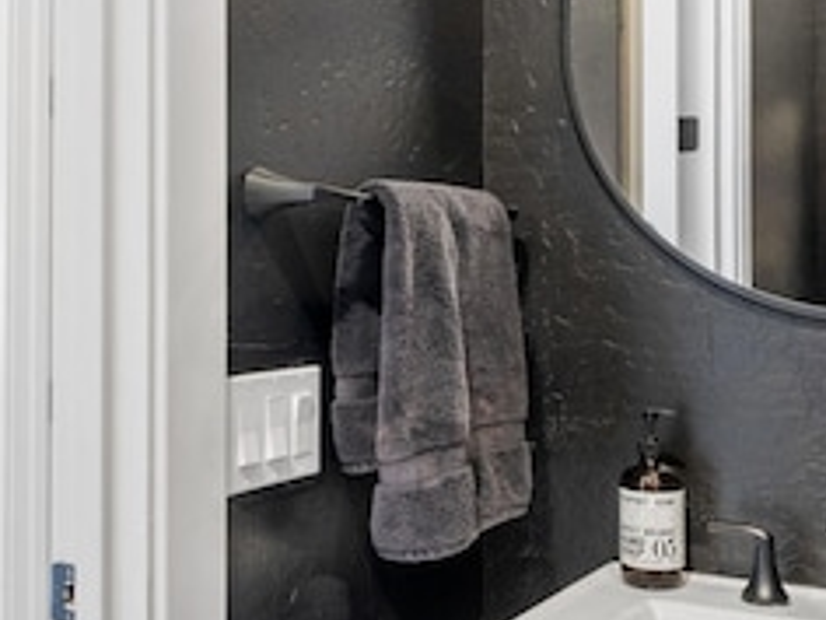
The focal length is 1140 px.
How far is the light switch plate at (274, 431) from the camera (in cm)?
120.9
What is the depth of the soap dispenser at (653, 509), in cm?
138.3
